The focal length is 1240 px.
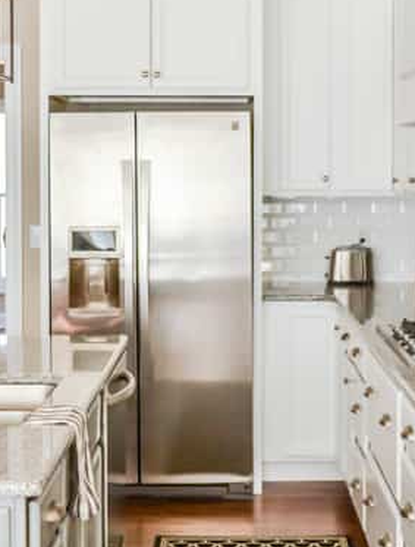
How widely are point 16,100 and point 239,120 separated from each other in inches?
44.7

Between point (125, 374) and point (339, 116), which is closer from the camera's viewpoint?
point (125, 374)

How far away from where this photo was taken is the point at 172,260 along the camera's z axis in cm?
555

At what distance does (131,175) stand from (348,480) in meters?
1.63

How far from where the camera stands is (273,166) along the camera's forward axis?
598 cm

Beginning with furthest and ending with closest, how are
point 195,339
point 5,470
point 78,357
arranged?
point 195,339, point 78,357, point 5,470

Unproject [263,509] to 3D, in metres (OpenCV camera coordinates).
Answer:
(0.24, 1.04, 5.44)

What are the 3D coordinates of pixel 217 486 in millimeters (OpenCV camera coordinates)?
(47, 970, 5641)

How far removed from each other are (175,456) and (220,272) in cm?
86

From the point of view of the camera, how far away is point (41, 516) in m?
2.36

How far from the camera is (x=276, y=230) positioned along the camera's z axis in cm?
627

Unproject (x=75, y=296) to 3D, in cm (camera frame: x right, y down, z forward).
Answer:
(-59, 11, 555)

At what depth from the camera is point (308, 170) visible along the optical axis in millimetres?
5986

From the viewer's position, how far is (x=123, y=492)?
5639 millimetres

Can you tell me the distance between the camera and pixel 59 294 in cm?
556

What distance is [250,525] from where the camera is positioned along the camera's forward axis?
5175mm

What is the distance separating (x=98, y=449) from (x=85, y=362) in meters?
0.37

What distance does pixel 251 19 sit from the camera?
5626mm

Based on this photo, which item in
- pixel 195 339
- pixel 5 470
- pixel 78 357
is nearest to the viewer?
pixel 5 470

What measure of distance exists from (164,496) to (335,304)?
3.84 feet

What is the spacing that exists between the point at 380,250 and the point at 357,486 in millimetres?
1759

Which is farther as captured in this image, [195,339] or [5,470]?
[195,339]

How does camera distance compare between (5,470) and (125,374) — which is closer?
(5,470)
